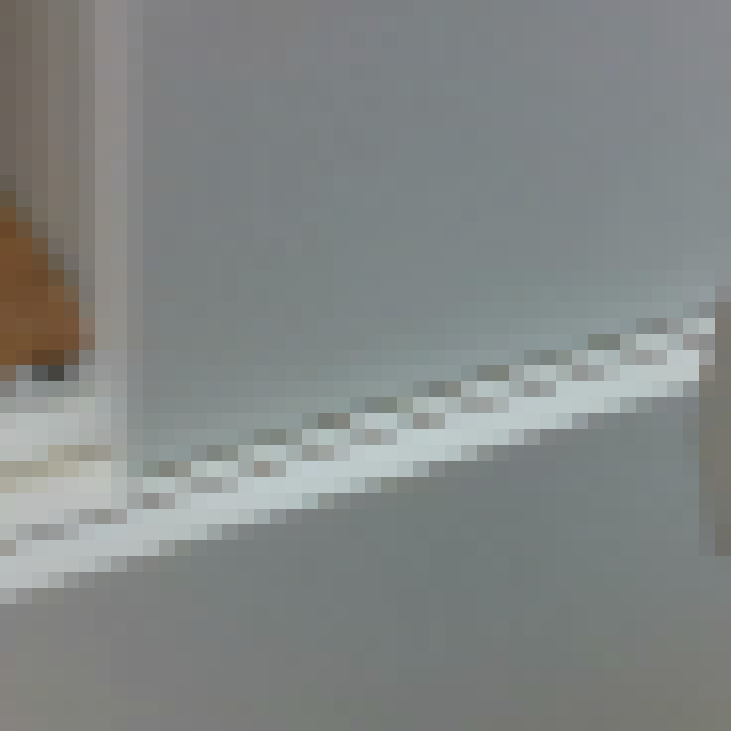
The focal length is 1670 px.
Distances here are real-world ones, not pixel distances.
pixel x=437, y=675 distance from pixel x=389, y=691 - 1.3 centimetres.
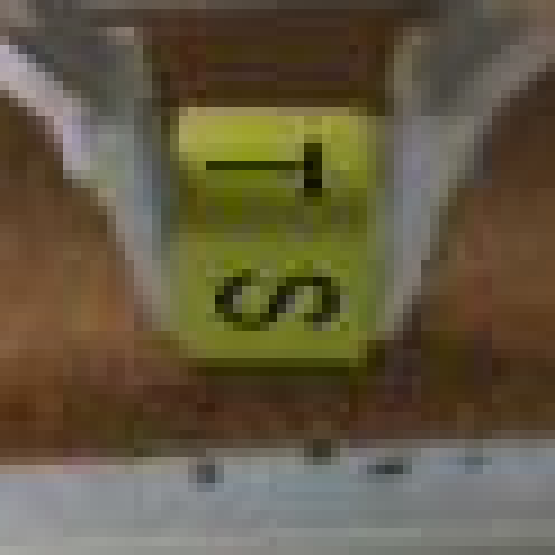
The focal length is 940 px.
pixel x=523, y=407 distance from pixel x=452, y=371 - 1.7 centimetres.
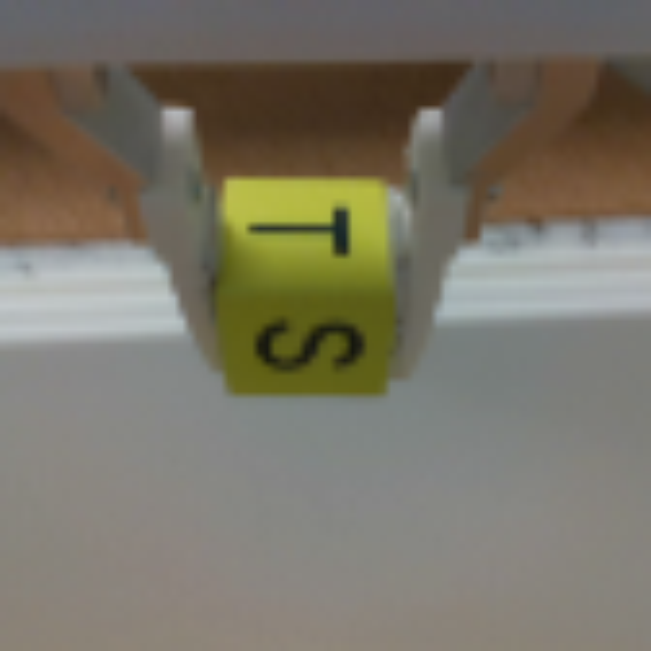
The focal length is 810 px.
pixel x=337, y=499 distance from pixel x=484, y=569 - 6.6 centimetres.
